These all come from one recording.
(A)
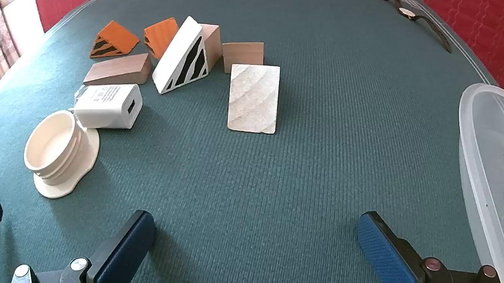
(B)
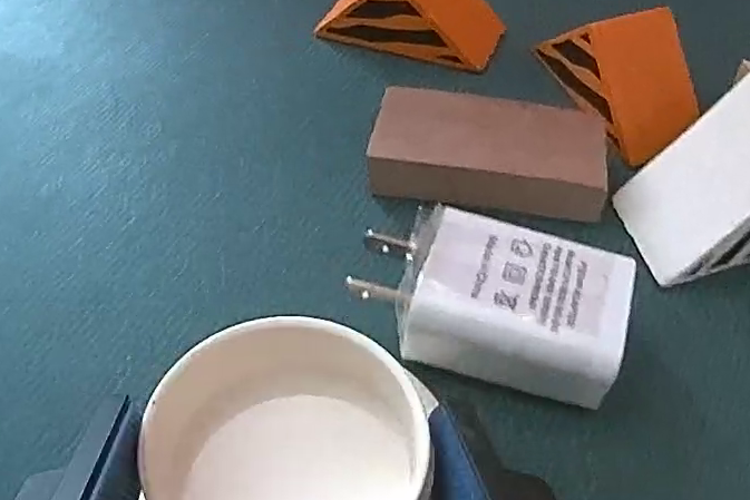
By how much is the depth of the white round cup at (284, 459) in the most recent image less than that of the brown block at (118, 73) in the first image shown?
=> 0.048m.
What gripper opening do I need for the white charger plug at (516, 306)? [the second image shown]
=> 0.032m.
